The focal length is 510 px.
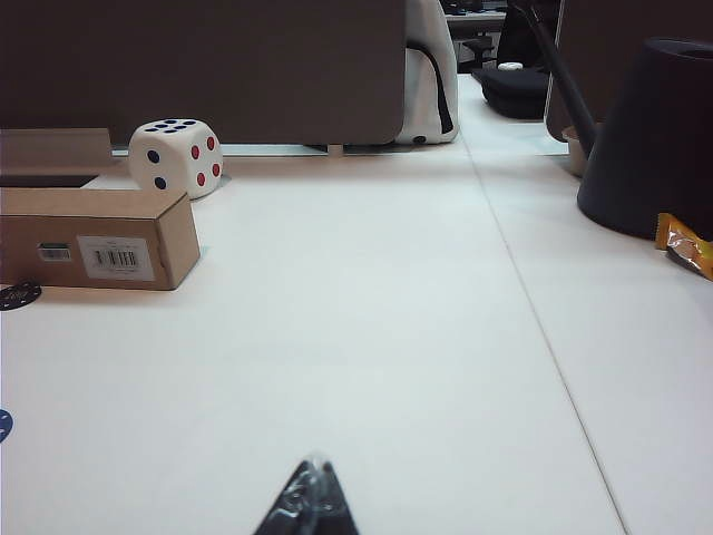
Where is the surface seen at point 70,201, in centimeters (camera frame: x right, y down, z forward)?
(-25.5, -5.7, 44.4)

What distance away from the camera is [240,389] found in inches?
12.96

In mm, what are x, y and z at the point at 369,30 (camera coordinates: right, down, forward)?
(8, -306, 661)

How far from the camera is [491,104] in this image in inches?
39.67

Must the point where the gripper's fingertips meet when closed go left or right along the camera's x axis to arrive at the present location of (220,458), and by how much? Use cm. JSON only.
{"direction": "left", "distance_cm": 7.0}

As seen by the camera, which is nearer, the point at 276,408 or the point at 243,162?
the point at 276,408

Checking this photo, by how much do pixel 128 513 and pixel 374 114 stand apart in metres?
0.59

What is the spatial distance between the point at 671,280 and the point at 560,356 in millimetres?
159

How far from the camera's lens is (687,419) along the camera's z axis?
300 mm

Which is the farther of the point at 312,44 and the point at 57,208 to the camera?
the point at 312,44

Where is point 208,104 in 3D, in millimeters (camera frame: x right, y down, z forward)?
(-218, -229, 720)

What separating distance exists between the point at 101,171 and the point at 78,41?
0.17m

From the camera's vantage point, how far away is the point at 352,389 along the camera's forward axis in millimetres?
327

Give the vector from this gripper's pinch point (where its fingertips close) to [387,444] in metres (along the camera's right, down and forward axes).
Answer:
(0.023, 0.064, 0.193)

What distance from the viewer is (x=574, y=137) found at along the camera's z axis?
66.2 cm

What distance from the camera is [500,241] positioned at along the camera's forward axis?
509 millimetres

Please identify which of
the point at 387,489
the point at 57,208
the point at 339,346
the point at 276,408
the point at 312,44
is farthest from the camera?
the point at 312,44

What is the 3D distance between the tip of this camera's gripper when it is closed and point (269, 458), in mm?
203

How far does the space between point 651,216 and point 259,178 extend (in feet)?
1.53

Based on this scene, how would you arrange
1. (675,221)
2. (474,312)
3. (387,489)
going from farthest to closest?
(675,221)
(474,312)
(387,489)

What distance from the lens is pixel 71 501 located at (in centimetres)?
26.0

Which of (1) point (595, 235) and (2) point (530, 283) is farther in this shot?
(1) point (595, 235)

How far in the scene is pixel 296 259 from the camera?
1.588 ft

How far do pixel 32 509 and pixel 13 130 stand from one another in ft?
2.16

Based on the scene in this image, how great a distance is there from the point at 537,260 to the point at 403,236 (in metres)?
0.13

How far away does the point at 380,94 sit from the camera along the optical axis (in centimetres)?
70.6

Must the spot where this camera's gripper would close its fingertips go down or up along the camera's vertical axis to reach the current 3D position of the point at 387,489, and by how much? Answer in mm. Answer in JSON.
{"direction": "down", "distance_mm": 78}
